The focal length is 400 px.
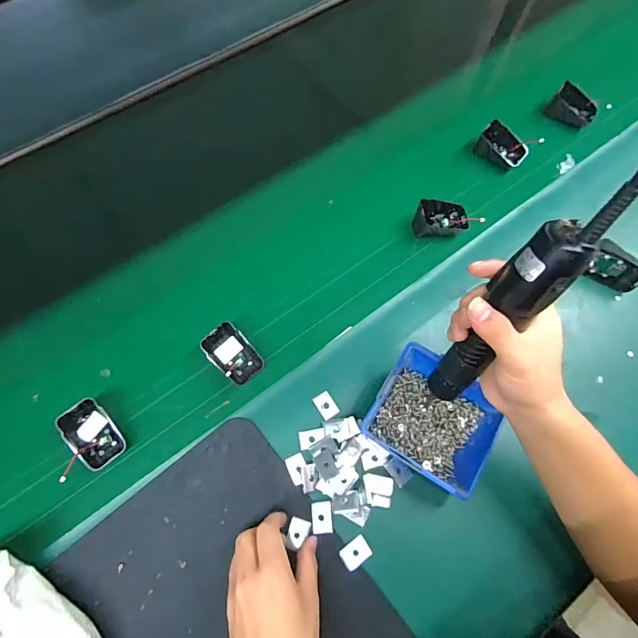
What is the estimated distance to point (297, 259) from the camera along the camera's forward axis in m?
0.571

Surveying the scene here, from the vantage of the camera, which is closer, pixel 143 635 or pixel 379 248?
pixel 143 635

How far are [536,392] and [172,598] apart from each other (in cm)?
38.0

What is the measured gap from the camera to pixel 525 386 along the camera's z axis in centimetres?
31.4

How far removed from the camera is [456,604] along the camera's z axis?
1.301 ft

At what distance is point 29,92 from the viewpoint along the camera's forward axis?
0.806 metres

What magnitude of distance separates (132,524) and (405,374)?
12.85 inches

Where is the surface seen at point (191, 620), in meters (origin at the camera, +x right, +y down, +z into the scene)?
(-0.121, 0.284, 0.379)

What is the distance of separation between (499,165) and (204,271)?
0.448m

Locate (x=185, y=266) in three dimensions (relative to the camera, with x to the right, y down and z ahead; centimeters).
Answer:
(-17.4, -6.8, 51.5)

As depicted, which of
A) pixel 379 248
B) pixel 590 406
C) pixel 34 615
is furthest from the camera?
pixel 379 248

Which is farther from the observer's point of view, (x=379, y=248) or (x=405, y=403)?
(x=379, y=248)

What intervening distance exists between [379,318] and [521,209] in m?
0.244

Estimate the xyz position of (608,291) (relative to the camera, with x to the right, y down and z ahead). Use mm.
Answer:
(369, -36, 525)

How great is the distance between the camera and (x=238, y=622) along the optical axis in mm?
323

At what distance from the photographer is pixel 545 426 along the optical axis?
329 millimetres

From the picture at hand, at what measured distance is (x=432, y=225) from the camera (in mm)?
533

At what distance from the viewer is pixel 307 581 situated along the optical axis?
357 millimetres

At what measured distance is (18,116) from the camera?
2.645ft

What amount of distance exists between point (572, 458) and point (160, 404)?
421 mm

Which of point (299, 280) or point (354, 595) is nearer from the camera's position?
point (354, 595)

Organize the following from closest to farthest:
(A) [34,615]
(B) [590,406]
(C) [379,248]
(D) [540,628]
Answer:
(A) [34,615]
(D) [540,628]
(B) [590,406]
(C) [379,248]

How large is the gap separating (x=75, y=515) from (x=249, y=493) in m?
0.185
